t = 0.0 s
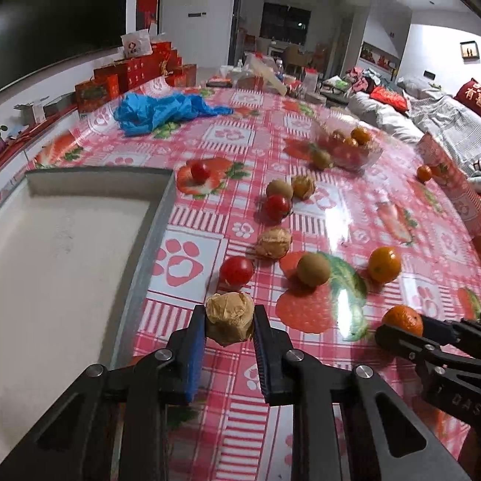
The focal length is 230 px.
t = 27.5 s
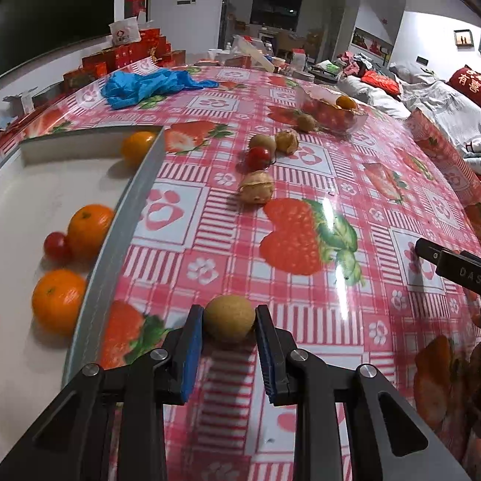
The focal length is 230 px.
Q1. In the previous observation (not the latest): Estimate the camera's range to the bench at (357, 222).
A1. Somewhere near 0.23 m.

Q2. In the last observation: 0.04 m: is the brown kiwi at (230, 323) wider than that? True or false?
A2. false

